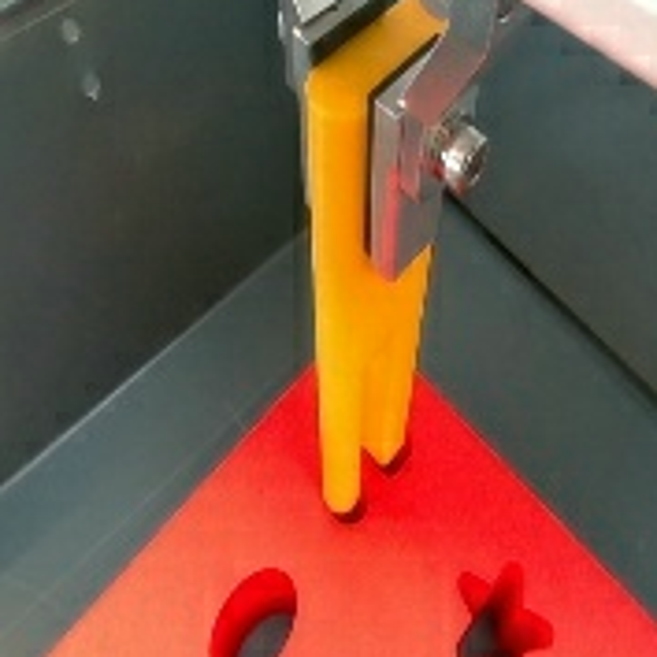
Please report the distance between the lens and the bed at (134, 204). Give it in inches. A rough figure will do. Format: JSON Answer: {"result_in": null}
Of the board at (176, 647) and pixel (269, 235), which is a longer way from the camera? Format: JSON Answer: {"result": "pixel (269, 235)"}
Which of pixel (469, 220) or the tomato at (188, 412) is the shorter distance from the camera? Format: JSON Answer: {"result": null}
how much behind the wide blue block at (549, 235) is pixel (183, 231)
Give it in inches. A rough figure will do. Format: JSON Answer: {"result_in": null}
